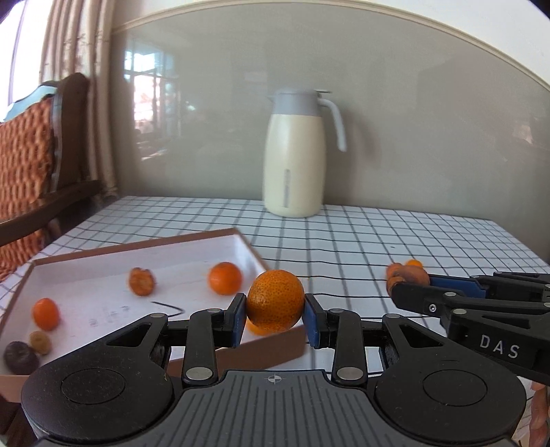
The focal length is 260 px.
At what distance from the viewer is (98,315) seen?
0.248 meters

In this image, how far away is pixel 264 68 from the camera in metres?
0.543

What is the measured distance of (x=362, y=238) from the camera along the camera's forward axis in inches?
18.63

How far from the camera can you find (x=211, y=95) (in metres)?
0.582

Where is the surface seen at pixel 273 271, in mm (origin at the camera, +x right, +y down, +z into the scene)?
(-1, 19, 149)

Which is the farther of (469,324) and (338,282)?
(338,282)

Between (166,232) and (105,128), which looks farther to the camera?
(105,128)

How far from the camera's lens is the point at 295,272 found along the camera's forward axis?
367 mm

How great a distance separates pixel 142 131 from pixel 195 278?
0.545 meters

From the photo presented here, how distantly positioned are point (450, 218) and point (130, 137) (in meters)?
0.957

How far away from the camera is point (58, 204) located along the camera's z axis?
45.8 cm

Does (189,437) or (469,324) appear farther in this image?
(469,324)

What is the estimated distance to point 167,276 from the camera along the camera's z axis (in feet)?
1.097

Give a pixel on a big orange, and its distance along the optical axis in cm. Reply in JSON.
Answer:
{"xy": [275, 301], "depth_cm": 13.2}

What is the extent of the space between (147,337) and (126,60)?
834 mm

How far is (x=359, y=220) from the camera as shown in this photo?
0.554 meters

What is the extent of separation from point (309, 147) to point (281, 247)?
21.6cm

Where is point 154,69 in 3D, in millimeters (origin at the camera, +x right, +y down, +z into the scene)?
(-339, -475, 552)
